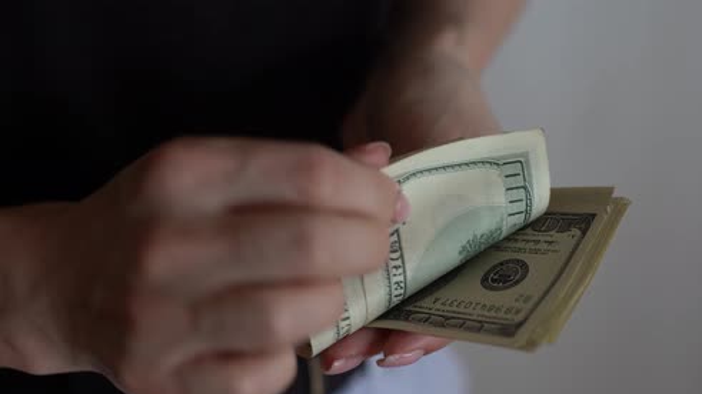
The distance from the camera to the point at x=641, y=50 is 0.555 metres.
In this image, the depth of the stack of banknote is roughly 0.382 metres.
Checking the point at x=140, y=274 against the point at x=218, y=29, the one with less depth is the point at x=140, y=274.
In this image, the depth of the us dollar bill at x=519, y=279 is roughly 0.364 metres.
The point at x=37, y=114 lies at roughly 0.388 metres from the camera.
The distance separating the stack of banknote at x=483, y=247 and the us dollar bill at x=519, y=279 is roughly 0.024 metres.
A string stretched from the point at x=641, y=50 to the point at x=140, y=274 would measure 0.368 metres.
